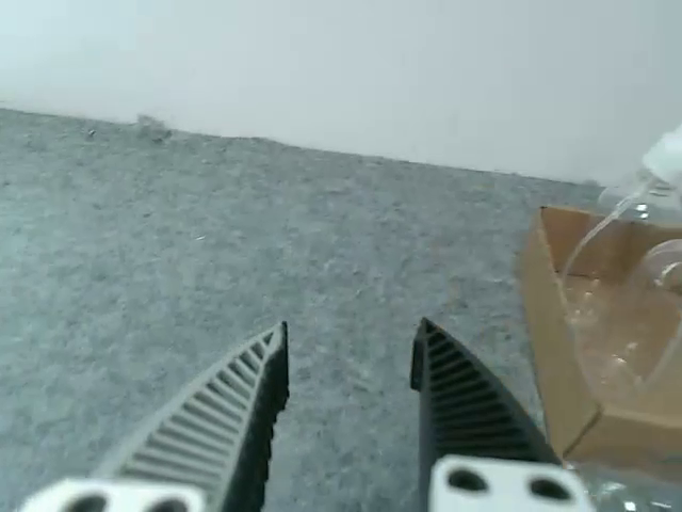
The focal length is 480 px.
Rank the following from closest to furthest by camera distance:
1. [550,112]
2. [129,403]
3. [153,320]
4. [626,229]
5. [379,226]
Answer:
[129,403] < [153,320] < [626,229] < [379,226] < [550,112]

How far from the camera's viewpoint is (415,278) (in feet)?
1.089

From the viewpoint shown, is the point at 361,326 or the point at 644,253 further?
the point at 644,253

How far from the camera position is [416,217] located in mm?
389

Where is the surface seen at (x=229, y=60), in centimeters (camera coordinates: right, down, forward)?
(-9.3, -16.7, 40.7)

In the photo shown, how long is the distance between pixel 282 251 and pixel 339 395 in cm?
12.2

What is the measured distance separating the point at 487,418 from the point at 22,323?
0.891 ft

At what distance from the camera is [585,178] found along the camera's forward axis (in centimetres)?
45.6

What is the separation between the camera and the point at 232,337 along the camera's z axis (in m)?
0.277

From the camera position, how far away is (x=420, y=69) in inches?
15.78

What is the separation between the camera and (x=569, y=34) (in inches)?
14.78

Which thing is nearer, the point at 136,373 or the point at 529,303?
the point at 136,373

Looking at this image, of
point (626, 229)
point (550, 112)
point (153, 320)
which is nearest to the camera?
point (153, 320)

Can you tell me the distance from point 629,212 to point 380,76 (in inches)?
8.82

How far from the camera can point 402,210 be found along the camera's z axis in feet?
1.293

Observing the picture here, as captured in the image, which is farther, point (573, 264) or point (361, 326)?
point (573, 264)

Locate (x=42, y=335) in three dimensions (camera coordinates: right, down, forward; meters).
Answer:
(-0.163, 0.042, 0.265)

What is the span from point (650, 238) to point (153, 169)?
1.231ft

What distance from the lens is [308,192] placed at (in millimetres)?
400

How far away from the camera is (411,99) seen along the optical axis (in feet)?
1.373

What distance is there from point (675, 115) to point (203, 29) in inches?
15.87

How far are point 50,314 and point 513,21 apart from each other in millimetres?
380

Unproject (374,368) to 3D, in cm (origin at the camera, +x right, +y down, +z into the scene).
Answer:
(2.0, 6.2, 27.0)
